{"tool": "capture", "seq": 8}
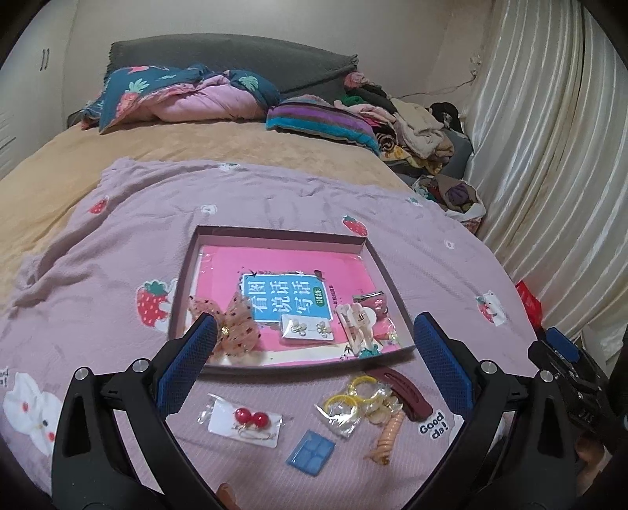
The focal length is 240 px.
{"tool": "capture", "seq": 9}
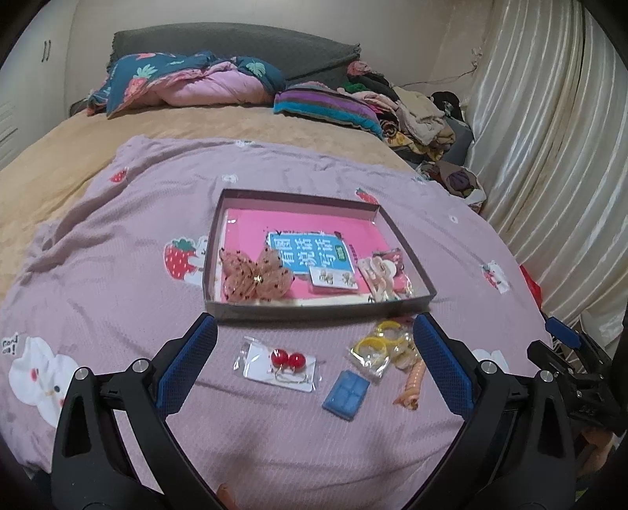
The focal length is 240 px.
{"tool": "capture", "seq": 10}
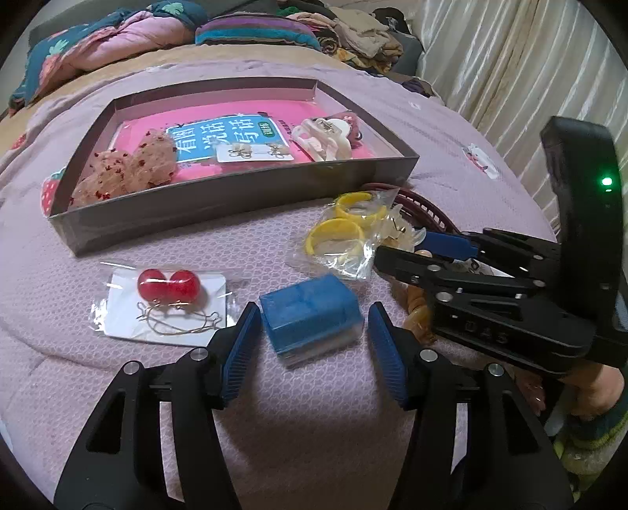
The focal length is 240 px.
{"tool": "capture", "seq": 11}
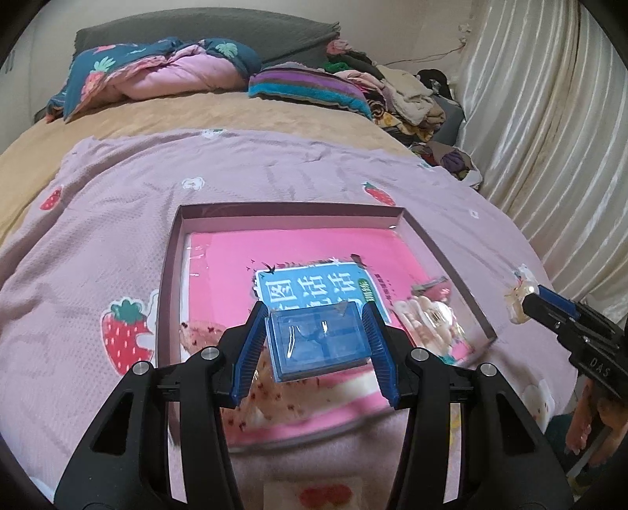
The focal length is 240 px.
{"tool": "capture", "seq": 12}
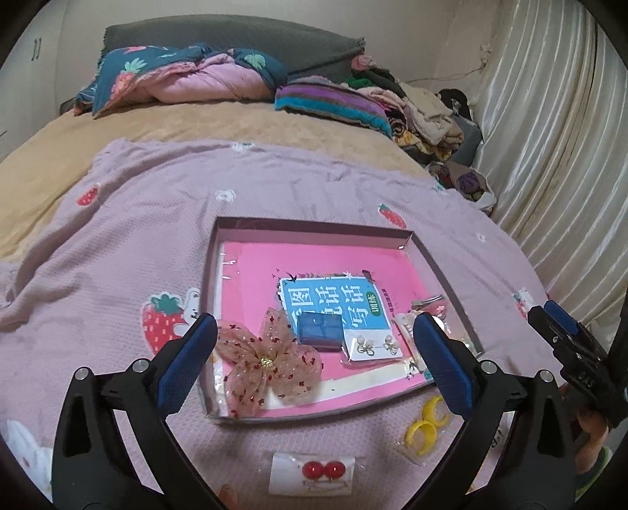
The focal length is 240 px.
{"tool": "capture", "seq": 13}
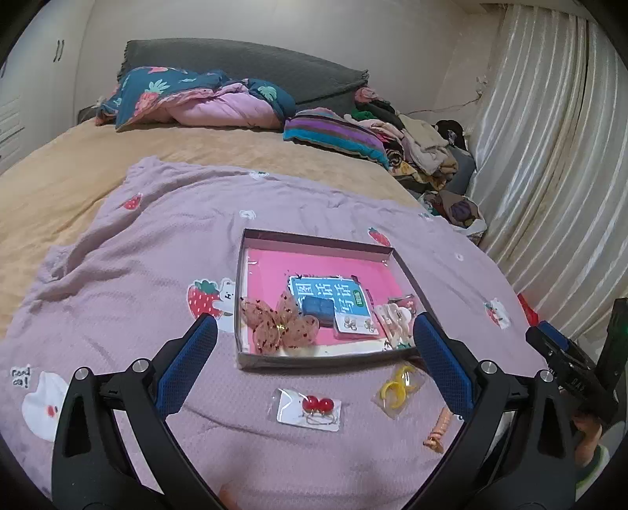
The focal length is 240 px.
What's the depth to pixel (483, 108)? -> 55.7 inches
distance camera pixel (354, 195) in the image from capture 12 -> 18.4 inches
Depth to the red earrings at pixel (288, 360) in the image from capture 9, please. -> 8.6 inches
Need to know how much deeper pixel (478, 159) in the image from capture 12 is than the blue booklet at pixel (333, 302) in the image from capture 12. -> 48.8 inches
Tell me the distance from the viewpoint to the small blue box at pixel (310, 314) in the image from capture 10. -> 4.0 inches
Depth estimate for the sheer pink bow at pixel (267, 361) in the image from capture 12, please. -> 7.0 inches
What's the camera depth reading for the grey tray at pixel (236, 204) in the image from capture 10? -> 5.9 inches
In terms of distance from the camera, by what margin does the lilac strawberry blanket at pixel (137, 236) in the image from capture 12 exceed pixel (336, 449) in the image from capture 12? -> 3.7 inches
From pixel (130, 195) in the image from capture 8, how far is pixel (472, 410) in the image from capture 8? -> 23.1 inches
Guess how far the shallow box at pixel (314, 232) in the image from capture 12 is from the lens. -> 12.9 inches
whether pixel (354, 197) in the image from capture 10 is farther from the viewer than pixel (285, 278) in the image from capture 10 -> Yep
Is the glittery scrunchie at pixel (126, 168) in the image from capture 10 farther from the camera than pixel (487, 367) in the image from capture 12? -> Yep
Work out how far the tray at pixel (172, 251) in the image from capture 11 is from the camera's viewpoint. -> 7.6 inches
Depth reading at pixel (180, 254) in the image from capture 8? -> 13.3 inches
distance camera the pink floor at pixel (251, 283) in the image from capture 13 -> 13.8 inches
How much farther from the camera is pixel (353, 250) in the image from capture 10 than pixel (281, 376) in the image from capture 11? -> 2.2 inches
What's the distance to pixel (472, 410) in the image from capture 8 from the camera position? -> 2.0 inches
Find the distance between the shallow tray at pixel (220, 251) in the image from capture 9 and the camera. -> 11.4 inches
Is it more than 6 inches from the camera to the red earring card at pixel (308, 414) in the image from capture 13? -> Yep
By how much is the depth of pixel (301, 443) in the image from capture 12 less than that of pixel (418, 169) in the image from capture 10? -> 3.9 inches
